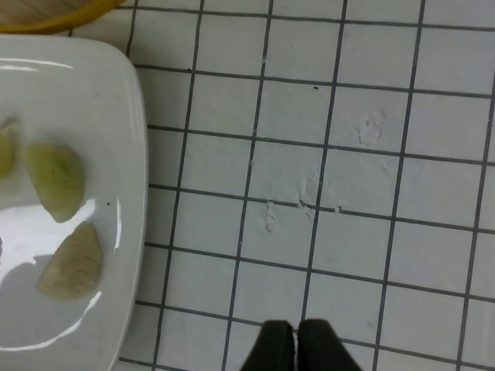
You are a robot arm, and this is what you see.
What is the length of the pale dumpling located at (68, 281) at its widest or tallest, whichever is longer in cm? Answer: 4.9 cm
What's the actual width across the pale dumpling located at (68, 281) in cm? Answer: 3.2 cm
